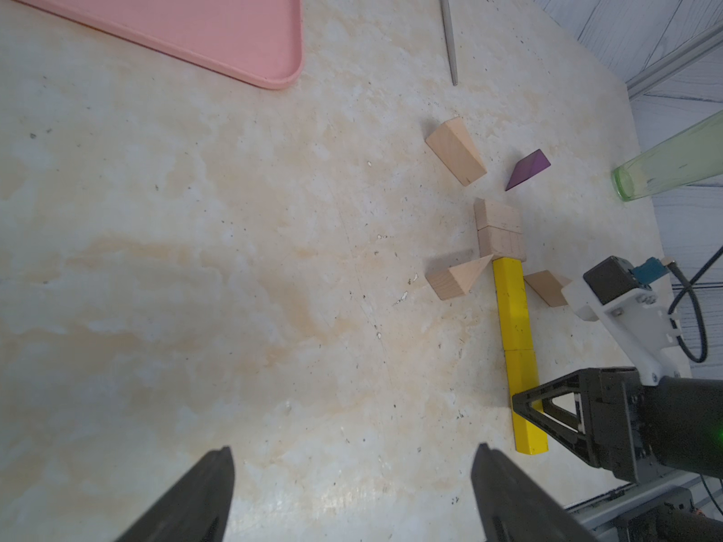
What distance is there between the wood wedge located at (455, 281) and the point at (616, 388)? In centimeters, please. Leave out the unit. 12.3
In this photo, does the wood wedge located at (455, 281) lie less than 33 cm from the point the shot was taken from? yes
distance from the point at (211, 443) to the point at (506, 506)? In centimeters, please. Leave out the unit. 15.5
Estimate how far from the lens the point at (22, 89) is. In centimeters, please. Leave out the unit. 15.2
Would you say the point at (190, 166) sits under 12 cm away from the camera? no
which is deeper the point at (506, 506) or the point at (446, 356) point at (446, 356)
Find the real distance, not the image one, between the point at (190, 166) and the point at (183, 58). In centimeters, please. Leave out the unit. 7.3
